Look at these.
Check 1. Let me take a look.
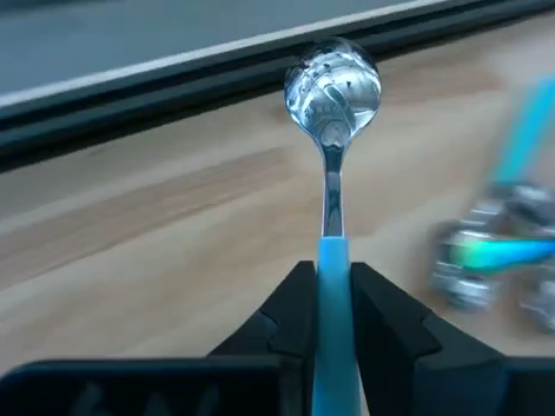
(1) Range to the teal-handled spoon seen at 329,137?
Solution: 106 millimeters.
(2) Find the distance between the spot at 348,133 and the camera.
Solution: 107 millimeters.
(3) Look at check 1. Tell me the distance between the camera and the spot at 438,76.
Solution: 251 millimeters.
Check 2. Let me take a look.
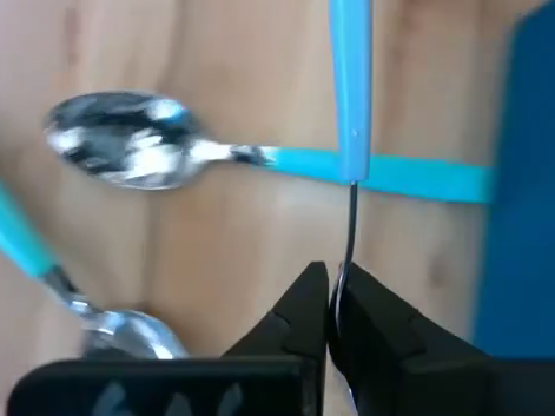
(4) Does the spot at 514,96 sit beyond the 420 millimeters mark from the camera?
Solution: No.
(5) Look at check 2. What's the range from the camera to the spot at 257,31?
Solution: 173 millimeters.
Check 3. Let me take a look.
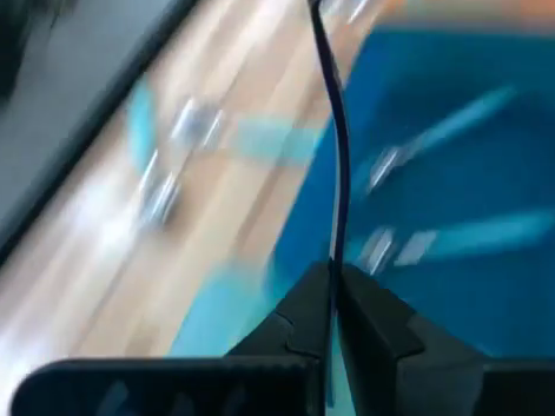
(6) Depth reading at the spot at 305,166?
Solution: 363 millimeters.
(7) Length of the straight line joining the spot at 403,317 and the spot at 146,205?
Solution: 362 millimeters.
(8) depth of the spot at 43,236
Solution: 415 millimeters.
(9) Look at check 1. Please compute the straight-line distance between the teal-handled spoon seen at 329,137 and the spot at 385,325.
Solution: 56 millimeters.
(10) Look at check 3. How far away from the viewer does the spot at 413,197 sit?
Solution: 317 millimeters.
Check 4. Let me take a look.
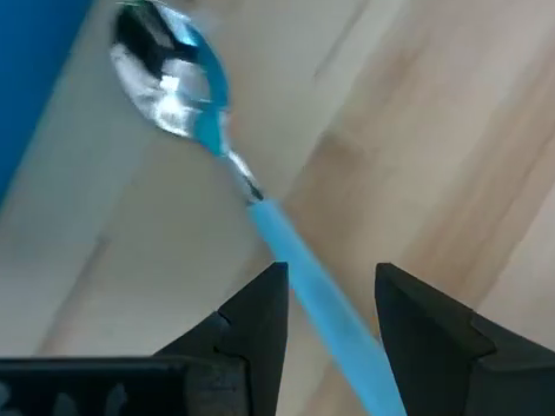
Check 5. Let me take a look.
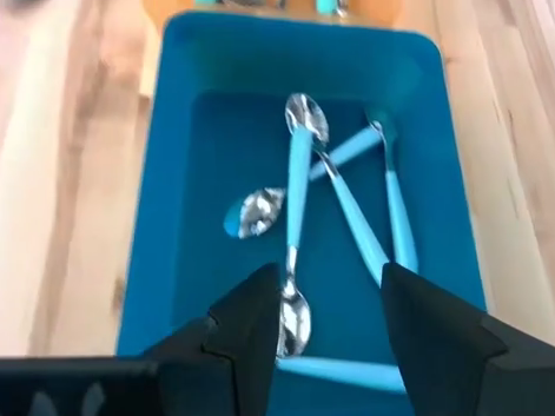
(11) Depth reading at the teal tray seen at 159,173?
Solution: 231 millimeters.
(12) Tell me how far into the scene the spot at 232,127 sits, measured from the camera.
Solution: 296 millimeters.
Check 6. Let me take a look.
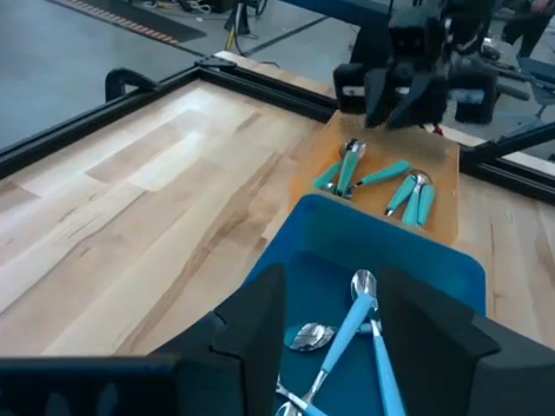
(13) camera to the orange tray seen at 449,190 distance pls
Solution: 504 millimeters.
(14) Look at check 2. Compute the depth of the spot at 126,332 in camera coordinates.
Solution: 159 millimeters.
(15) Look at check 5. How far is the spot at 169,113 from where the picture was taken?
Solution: 248 millimeters.
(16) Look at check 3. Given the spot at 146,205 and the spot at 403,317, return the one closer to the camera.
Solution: The spot at 403,317.
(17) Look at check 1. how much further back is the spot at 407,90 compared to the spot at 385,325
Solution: 171 millimeters.
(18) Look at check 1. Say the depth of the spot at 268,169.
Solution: 204 millimeters.
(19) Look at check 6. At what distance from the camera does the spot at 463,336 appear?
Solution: 63 millimeters.
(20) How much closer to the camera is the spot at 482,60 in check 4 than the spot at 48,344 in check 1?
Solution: 43 millimeters.
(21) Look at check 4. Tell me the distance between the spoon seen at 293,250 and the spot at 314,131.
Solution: 38 millimeters.
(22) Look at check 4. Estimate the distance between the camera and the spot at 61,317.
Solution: 132 millimeters.
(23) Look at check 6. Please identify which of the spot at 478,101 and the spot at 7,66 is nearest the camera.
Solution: The spot at 478,101.
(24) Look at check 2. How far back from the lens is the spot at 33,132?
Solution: 156 millimeters.
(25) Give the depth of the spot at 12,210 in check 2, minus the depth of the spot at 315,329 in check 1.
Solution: 68 millimeters.
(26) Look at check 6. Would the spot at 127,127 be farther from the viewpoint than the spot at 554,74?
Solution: No.
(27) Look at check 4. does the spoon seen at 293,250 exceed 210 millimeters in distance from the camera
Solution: No.
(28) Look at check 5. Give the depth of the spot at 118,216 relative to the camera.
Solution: 265 millimeters.
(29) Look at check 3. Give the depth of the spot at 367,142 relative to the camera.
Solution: 355 millimeters.
